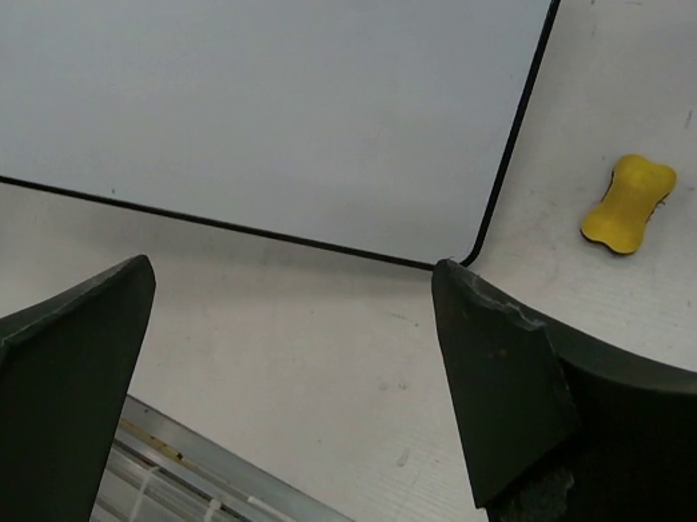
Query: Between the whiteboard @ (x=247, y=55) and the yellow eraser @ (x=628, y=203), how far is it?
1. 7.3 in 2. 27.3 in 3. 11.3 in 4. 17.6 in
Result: 3
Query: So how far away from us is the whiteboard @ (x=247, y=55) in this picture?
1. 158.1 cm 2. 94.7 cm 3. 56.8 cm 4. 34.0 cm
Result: 4
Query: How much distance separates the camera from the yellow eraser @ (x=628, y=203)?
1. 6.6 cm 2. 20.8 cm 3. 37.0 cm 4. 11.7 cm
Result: 3
